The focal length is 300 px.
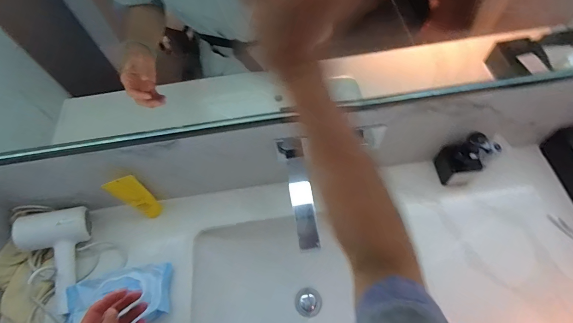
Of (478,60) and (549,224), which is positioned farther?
(478,60)

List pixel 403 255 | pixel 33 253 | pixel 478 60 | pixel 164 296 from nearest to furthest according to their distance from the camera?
1. pixel 403 255
2. pixel 164 296
3. pixel 33 253
4. pixel 478 60

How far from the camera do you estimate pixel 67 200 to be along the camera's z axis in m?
0.666

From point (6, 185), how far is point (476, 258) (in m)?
1.016

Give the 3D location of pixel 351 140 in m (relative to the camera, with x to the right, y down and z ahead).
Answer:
(0.057, -0.019, 0.265)

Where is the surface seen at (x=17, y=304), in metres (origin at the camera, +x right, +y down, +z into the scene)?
(-0.545, 0.290, 0.618)

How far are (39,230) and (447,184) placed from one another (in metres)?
0.872

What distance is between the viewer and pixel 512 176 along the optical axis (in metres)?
0.680

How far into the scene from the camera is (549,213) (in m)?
0.630

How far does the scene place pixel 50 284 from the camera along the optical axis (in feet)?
2.105

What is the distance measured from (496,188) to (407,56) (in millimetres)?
446

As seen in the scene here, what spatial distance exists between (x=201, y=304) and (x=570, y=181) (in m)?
0.830

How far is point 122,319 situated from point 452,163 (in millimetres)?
667

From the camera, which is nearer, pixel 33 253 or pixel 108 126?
pixel 33 253

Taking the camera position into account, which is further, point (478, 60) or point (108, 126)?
point (108, 126)

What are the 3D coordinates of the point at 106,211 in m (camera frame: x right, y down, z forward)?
(-0.418, 0.116, 0.709)

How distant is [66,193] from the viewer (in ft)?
2.270

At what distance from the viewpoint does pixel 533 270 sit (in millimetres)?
617

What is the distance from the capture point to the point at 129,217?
28.10 inches

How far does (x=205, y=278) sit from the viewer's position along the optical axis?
64.3 centimetres

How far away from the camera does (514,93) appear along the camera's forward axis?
0.532 m

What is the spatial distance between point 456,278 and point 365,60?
0.631 metres

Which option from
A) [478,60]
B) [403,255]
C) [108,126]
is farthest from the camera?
[108,126]
